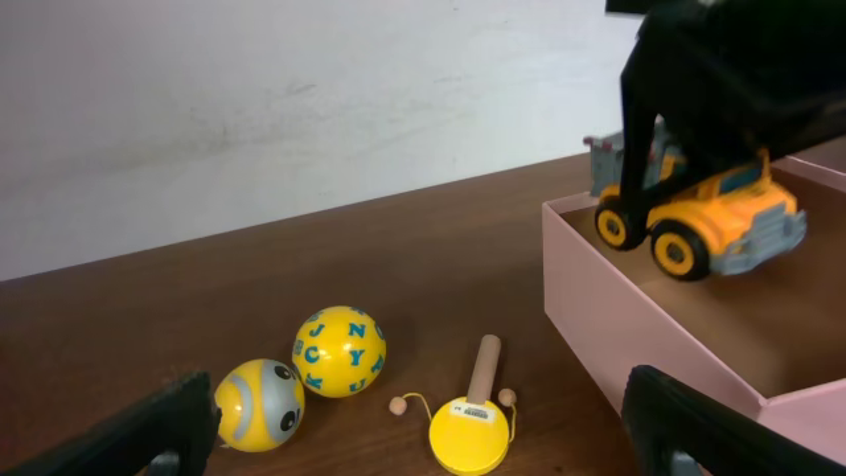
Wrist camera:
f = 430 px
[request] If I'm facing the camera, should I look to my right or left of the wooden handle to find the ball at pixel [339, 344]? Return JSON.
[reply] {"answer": "right"}
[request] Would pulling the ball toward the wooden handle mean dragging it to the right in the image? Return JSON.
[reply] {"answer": "yes"}
